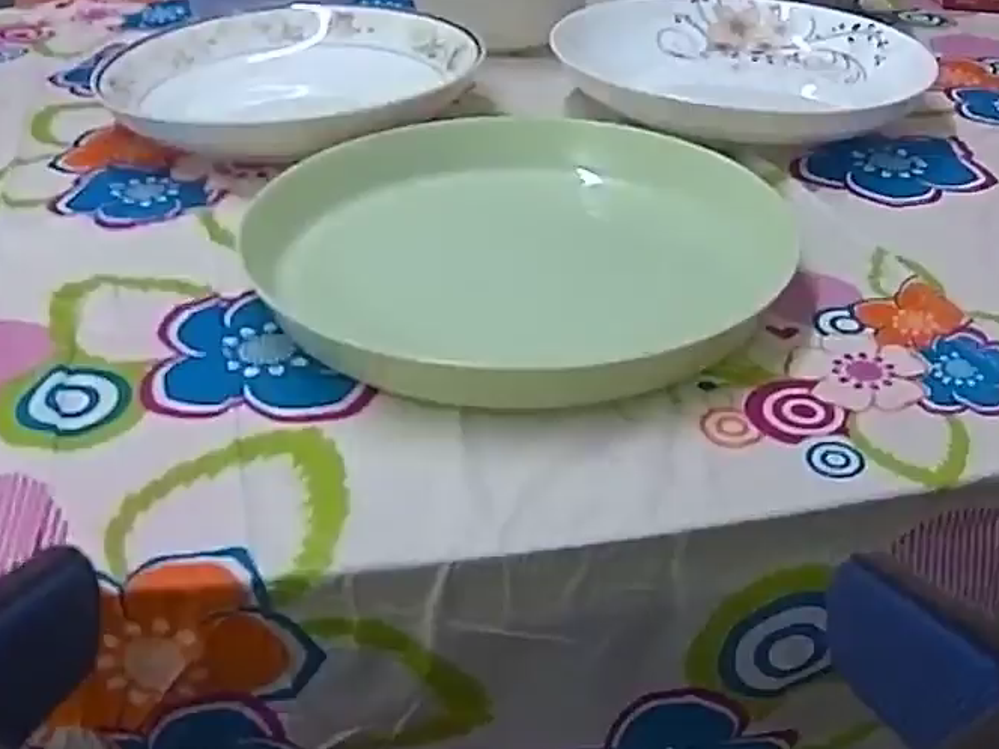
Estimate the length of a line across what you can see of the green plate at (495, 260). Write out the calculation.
True span ≈ 17.3 cm
Opposite edges: (244, 263), (796, 263)
Apparent span = 796 - 244 = 552 px
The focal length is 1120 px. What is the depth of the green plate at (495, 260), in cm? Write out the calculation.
Distance = focal length * true span / apparent span = 1120 * 17.3 / 552 = 35.1 cm
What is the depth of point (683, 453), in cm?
27.9
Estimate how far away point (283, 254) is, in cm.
36.7
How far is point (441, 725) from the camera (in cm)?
26.8
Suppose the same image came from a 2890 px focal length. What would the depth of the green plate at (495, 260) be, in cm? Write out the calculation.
Distance = focal length * true span / apparent span = 2890 * 17.3 / 552 = 90.6 cm
